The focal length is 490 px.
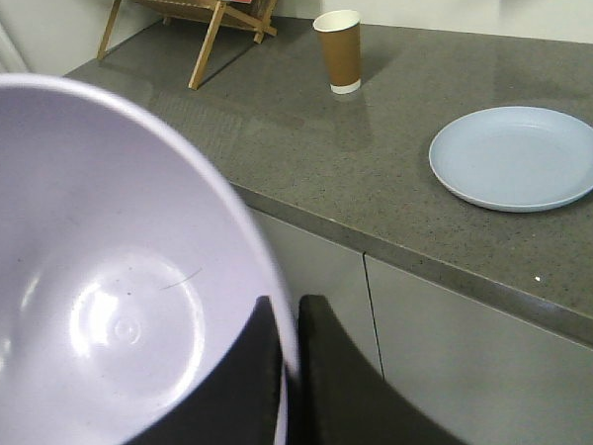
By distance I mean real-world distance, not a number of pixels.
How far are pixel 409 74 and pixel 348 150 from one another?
10.16 inches

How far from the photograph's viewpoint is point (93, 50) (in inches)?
54.11

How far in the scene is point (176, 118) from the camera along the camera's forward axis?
39.81 inches

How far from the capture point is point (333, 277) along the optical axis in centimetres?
81.3

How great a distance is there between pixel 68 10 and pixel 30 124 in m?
1.38

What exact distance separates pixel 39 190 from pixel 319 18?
84.7 centimetres

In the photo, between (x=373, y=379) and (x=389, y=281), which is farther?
(x=389, y=281)

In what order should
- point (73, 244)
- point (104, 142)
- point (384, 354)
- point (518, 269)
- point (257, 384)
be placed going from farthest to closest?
point (384, 354) > point (518, 269) > point (73, 244) > point (104, 142) > point (257, 384)

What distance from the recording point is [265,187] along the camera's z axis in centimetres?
78.4

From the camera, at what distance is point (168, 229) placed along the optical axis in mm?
161

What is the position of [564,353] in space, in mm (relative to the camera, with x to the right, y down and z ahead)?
(315, 154, 584)

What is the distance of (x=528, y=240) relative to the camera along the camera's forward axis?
0.60 m

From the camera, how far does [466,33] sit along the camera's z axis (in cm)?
102.8

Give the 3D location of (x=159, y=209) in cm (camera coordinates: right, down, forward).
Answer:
(-4.4, -0.4, 15.6)

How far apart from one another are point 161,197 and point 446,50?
0.97m

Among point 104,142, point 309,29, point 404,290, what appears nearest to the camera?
point 104,142

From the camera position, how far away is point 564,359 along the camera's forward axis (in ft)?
1.94

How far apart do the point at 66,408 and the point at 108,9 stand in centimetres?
144.6

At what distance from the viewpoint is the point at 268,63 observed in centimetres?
111.5

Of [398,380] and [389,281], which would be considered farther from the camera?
[398,380]

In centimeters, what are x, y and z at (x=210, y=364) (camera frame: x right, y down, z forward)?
(-2.9, 4.7, 16.2)

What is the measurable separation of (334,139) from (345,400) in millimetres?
787
